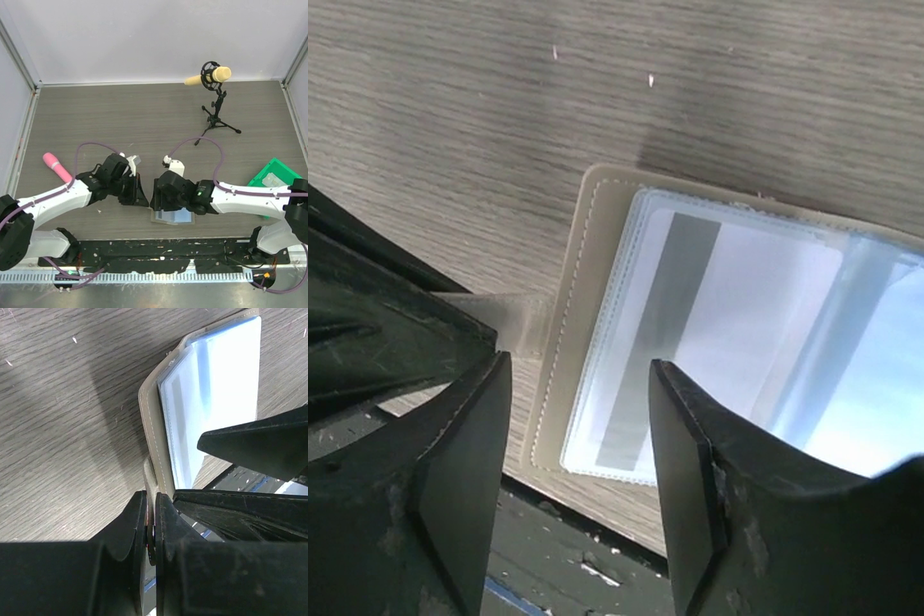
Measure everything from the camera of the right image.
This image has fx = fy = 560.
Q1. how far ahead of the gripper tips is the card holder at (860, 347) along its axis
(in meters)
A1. About 0.006 meters

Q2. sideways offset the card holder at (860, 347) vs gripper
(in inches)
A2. Right: 3.1 inches

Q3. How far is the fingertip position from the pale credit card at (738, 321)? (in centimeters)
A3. About 5.0 centimeters

